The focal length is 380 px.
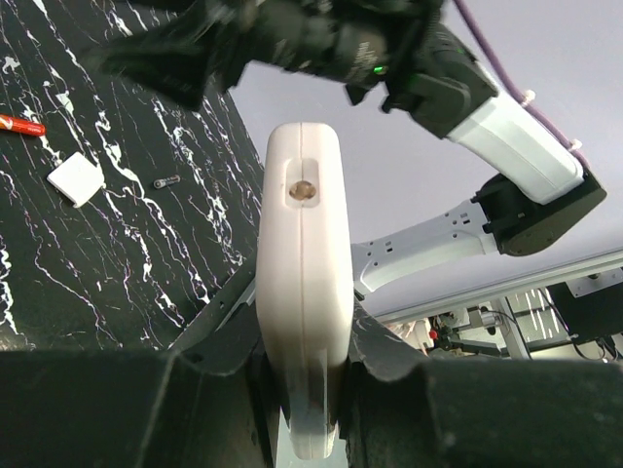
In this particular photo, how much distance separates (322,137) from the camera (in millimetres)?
87

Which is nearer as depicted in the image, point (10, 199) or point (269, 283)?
point (269, 283)

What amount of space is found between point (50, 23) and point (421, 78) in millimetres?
365

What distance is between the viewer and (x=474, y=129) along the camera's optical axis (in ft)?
1.078

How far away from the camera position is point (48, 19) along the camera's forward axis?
1.223ft

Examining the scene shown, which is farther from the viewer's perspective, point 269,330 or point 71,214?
point 71,214

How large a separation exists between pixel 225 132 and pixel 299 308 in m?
0.656

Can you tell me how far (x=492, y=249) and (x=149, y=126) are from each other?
17.90 inches

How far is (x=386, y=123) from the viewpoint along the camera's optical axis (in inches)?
30.67

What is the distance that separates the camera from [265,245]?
7.0 cm

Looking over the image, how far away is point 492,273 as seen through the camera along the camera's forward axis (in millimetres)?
845

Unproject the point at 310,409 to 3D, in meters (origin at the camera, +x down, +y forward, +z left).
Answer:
(0.039, 0.086, 0.001)

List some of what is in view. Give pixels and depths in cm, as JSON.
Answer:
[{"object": "remote control", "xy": [302, 244], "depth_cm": 6.8}, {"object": "dark battery", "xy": [168, 181], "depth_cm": 45.6}, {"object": "small white square cover", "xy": [76, 177], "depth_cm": 33.6}]

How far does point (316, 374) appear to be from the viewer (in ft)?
0.245

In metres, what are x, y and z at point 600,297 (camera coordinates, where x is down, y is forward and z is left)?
(0.141, 0.878, -0.672)

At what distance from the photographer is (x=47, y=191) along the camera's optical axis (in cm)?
31.1

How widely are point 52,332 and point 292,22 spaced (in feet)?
0.909

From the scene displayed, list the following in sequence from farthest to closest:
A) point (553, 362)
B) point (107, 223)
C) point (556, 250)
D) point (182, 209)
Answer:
point (556, 250), point (182, 209), point (107, 223), point (553, 362)
